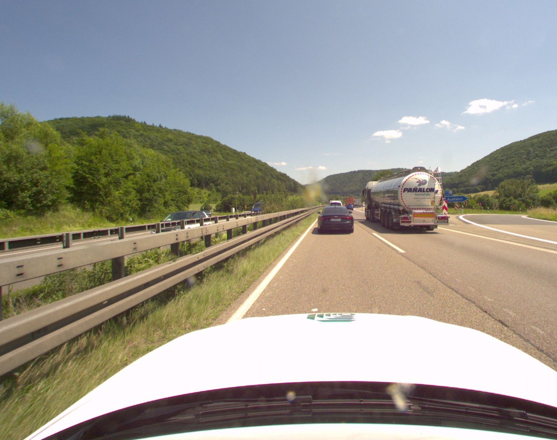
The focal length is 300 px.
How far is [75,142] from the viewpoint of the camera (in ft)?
123

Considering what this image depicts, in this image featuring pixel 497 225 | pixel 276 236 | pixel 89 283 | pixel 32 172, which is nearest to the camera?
pixel 89 283

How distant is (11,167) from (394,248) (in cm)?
3146

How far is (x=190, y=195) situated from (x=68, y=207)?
22.0 metres

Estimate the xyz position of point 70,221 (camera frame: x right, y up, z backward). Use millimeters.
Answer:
(-19096, 27, -31876)

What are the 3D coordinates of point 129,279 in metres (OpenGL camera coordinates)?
(-1.69, -0.68, -3.92)

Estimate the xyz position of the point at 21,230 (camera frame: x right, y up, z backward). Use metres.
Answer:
(-18.72, -0.66, -25.91)

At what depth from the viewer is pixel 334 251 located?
9156 millimetres

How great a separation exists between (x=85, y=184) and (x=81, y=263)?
40.9m

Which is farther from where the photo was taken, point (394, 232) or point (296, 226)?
point (296, 226)

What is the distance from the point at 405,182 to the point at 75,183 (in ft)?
119

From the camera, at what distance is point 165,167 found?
178 ft

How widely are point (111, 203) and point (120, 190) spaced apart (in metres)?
2.16

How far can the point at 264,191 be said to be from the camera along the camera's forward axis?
2221 centimetres

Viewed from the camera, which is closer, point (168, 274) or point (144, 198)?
point (168, 274)

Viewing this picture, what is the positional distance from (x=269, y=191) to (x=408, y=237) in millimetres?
12397

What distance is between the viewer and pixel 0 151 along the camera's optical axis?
2779 centimetres

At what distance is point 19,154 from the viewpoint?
28.2 meters

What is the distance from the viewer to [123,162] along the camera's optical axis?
43317 millimetres

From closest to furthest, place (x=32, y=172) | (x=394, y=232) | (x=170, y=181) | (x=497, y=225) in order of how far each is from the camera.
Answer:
(x=394, y=232) → (x=497, y=225) → (x=32, y=172) → (x=170, y=181)

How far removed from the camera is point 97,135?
41392 mm

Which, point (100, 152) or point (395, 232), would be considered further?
point (100, 152)

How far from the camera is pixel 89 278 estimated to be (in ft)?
13.4
